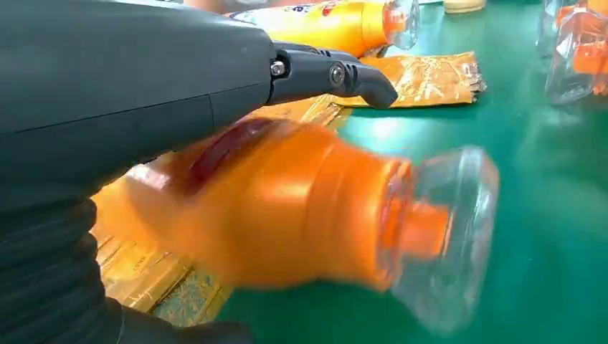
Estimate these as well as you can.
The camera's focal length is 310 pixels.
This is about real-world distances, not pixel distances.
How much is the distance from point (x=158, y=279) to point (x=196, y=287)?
Point (x=158, y=279) and point (x=196, y=287) are 22 mm apart.

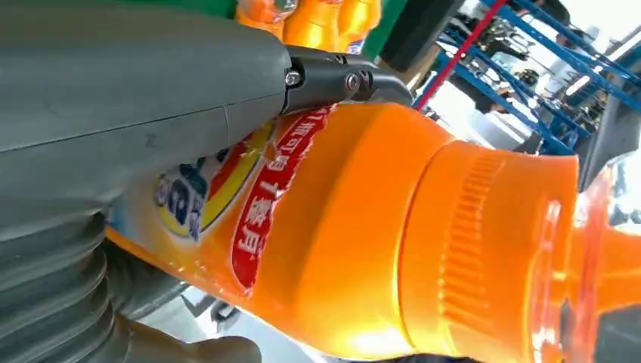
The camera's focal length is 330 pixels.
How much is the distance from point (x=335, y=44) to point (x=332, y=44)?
Point (x=335, y=44) and point (x=332, y=44) are 6 mm apart.

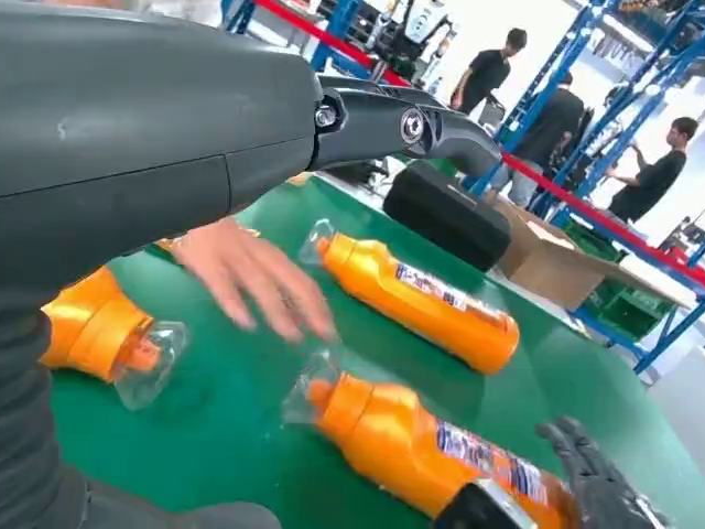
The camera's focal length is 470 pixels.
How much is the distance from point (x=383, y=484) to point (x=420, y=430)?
Point (x=383, y=484) and point (x=420, y=430) are 48 mm apart.

